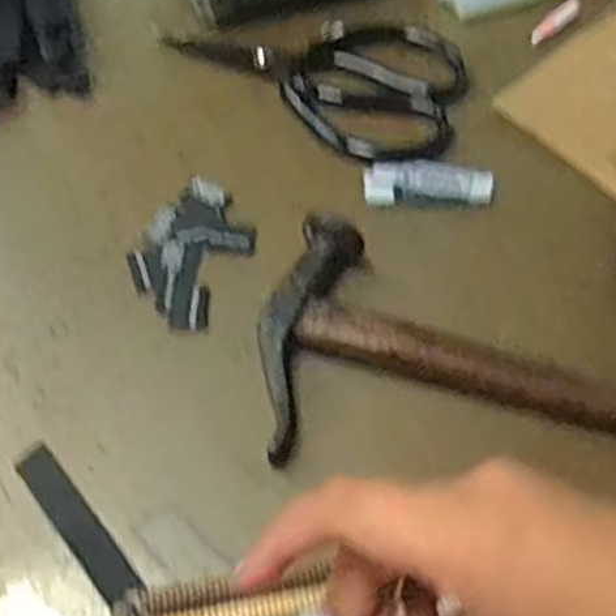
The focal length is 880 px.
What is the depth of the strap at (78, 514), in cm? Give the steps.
Edge pixels: (28, 451), (125, 594)
True size parallel to the image plane ≈ 7.2 cm
Size in pixels = sqrt((125 - 28)^2 + (594 - 451)^2) = 173 px
Distance from the camera = focal length * true size / size in pixels = 880 * 7.2 / 173 = 36.6 cm
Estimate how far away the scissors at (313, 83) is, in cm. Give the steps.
Edge pixels: (162, 43), (459, 52)
True size parallel to the image plane ≈ 17.3 cm
Size in pixels = sqrt((459 - 162)^2 + (52 - 43)^2) = 297 px
Distance from the camera = focal length * true size / size in pixels = 880 * 17.3 / 297 = 51.3 cm
